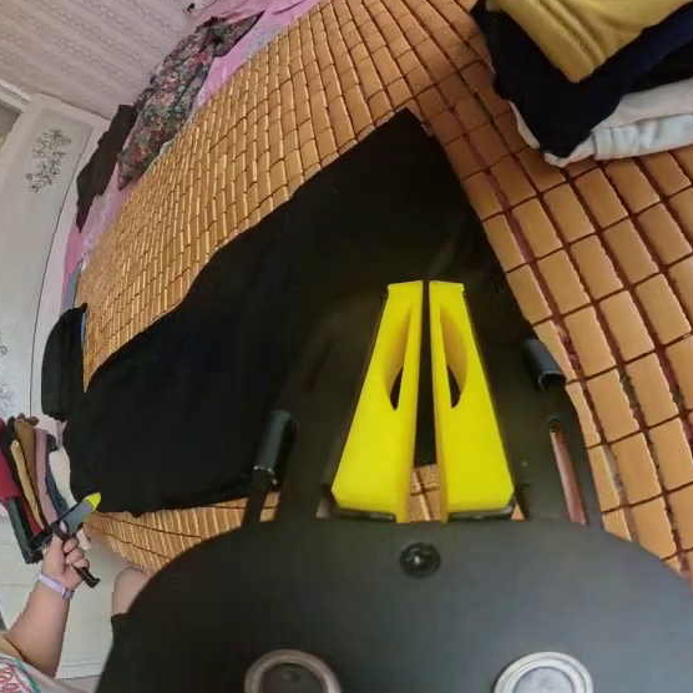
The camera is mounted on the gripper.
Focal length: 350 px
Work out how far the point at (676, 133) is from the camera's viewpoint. 4.6 in
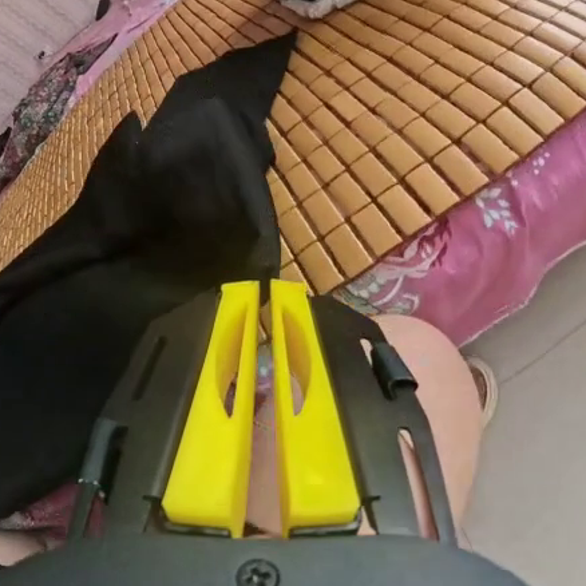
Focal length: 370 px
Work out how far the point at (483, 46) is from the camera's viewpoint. 9.5 in
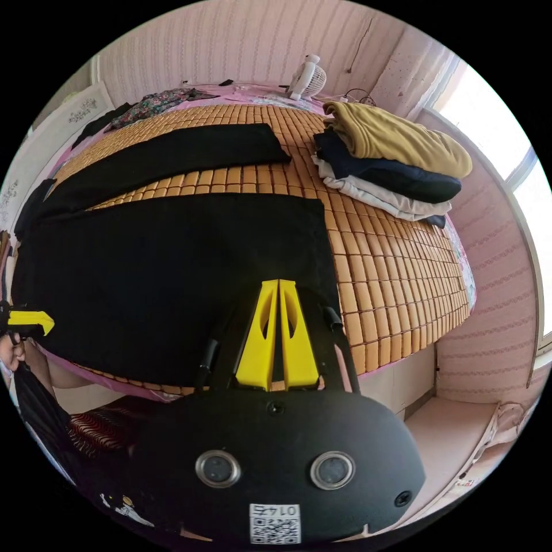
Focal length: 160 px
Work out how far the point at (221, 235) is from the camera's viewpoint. 7.1 in
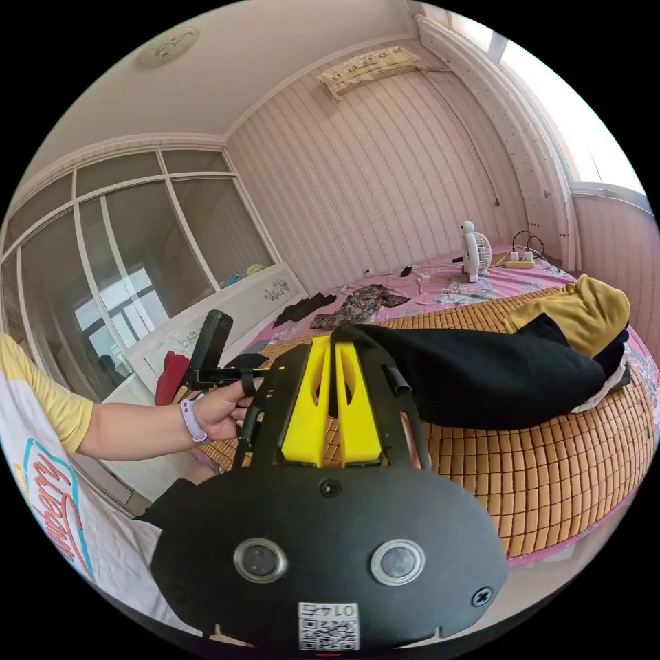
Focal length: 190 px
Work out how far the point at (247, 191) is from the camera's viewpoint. 72.1 in
